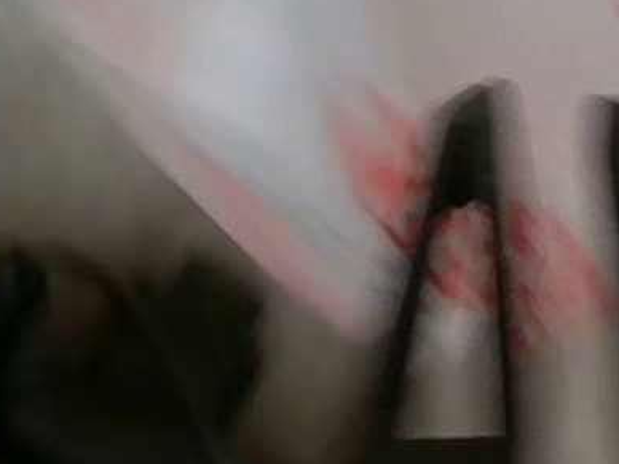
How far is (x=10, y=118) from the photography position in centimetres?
58.8

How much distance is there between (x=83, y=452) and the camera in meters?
0.386

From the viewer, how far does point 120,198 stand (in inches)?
23.32

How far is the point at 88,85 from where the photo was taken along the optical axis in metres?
0.573

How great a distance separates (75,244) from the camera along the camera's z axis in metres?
0.606
